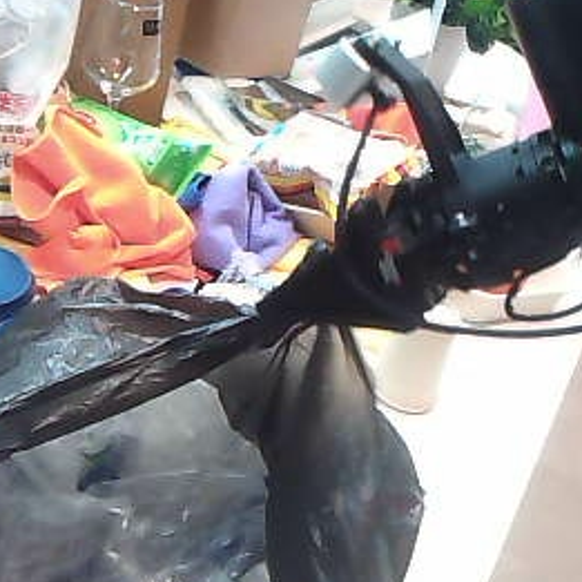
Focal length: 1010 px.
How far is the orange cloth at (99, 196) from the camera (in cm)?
93.3
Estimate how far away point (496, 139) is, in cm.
144.3
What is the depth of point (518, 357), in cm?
112.7
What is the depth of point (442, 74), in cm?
158.1
